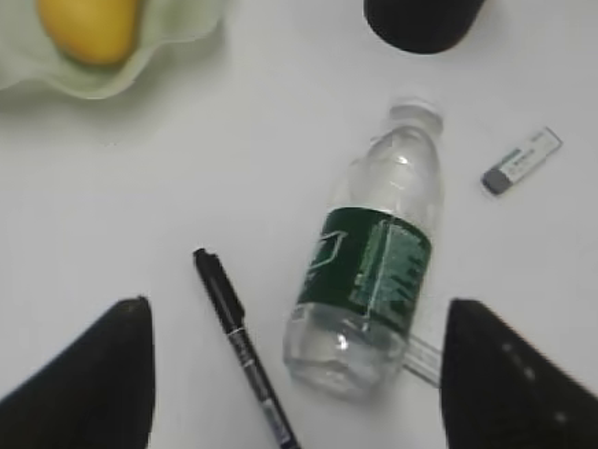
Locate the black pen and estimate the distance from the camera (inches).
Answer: (257,376), 13.9 inches
